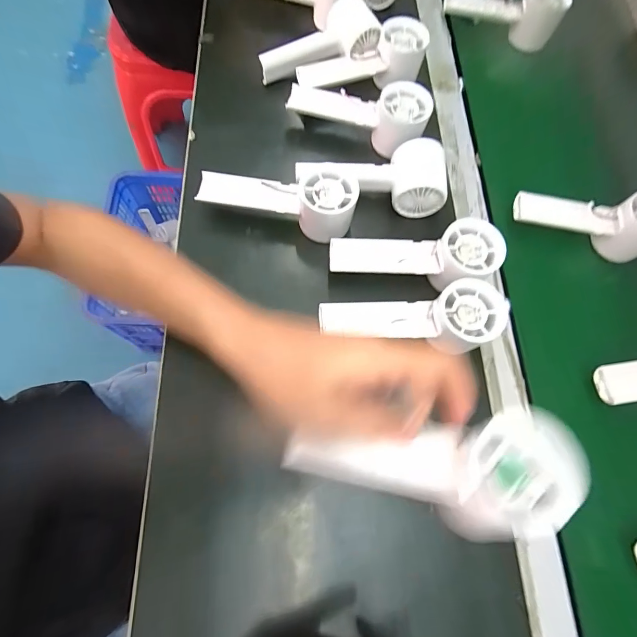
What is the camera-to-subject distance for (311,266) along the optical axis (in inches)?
15.89

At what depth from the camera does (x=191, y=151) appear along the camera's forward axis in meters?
0.431

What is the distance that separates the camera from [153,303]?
0.258 m

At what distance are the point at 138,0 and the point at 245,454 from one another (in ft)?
2.706

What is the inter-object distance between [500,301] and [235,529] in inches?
15.03

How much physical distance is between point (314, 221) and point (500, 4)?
17.38 inches

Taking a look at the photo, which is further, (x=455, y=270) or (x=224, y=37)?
(x=224, y=37)

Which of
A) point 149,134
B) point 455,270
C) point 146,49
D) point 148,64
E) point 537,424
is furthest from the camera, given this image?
point 149,134

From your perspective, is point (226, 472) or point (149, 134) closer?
point (226, 472)

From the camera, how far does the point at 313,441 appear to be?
0.673 feet

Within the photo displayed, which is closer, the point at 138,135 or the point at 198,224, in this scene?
the point at 198,224

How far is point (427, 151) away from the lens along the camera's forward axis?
361mm

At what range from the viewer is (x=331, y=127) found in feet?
1.449

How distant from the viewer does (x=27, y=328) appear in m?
0.747

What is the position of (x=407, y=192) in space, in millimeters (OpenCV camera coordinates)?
(91, -129, 366)

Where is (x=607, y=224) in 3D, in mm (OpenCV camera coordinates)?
(309, -100, 383)

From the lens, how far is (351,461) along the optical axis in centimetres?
20.8

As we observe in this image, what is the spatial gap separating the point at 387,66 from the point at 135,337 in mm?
794

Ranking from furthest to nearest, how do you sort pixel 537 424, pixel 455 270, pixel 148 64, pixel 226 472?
pixel 148 64 → pixel 226 472 → pixel 455 270 → pixel 537 424

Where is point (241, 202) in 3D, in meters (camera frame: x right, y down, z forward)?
(-0.076, -0.115, 0.354)

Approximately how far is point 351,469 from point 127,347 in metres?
0.826

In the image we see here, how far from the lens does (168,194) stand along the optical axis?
3.228 ft

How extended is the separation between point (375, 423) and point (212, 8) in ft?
1.970
